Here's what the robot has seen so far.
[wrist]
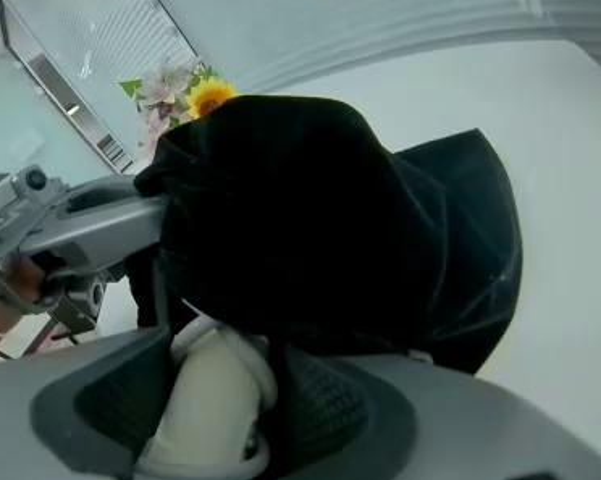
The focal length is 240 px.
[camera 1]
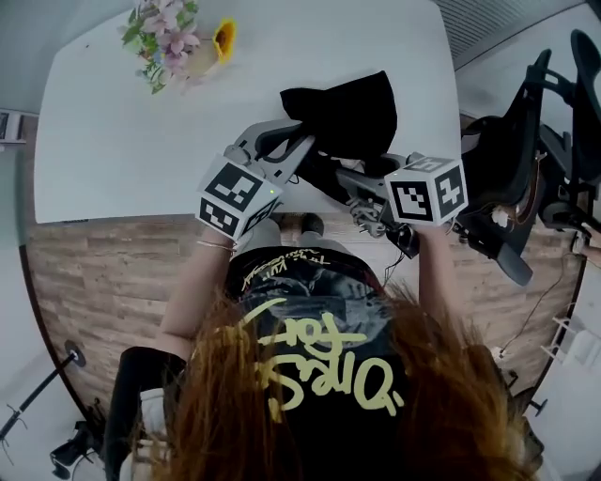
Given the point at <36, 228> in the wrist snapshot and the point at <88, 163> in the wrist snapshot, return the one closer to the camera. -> point at <36, 228> in the wrist snapshot
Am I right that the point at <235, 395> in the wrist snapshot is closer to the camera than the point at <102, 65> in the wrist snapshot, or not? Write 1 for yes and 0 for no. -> 1
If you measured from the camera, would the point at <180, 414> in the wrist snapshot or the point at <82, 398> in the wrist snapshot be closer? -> point at <82, 398> in the wrist snapshot
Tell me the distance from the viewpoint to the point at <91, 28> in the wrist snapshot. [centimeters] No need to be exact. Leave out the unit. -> 49
